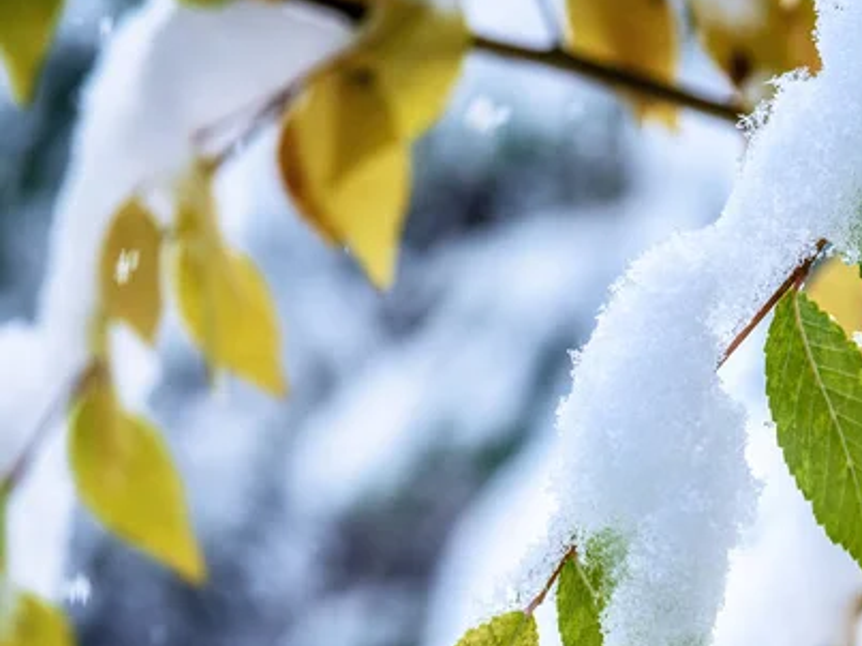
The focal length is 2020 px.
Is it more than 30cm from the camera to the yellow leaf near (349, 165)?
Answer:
yes
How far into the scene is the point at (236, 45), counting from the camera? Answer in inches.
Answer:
22.6in
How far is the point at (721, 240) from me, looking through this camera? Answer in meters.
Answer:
0.285m
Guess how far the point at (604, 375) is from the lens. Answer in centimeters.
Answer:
28.3cm
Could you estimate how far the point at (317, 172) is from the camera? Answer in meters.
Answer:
0.534m
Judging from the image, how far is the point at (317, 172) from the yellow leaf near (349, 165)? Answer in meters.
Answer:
0.010m
